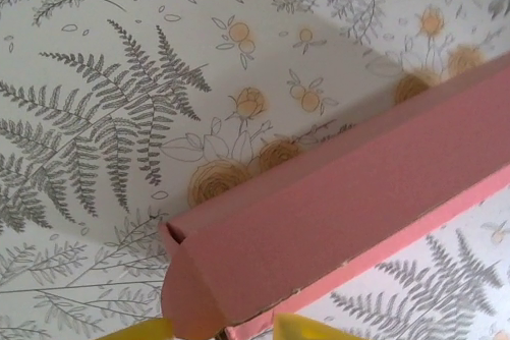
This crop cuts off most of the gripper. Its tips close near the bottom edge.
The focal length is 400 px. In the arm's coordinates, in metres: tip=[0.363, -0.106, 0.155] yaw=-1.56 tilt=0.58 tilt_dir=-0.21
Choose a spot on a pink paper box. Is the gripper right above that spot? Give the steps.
Pink paper box: at (268, 246)
Spot straight below the gripper: (217, 324)
Offset right in the image ≈ 0.015 m
Offset up in the image ≈ 0.020 m
Image right, in the arm's axes = (cos(yaw), sin(yaw)) = (cos(-1.56), sin(-1.56)) = (0.011, -1.000)
Image up, in the arm's axes = (-sin(yaw), cos(yaw)) = (1.000, 0.011)
Move = offset right × image right + offset up × image up = 0.015 × (0.011, -1.000) + 0.020 × (1.000, 0.011) = (0.020, -0.015) m
Target = tip + move = (0.363, -0.106) + (0.020, -0.015) = (0.383, -0.121) m
Length of the move = √(0.020² + (-0.015)²) = 0.025 m
Lined up (within 0.02 m)? 0.025 ≥ 0.02, so no
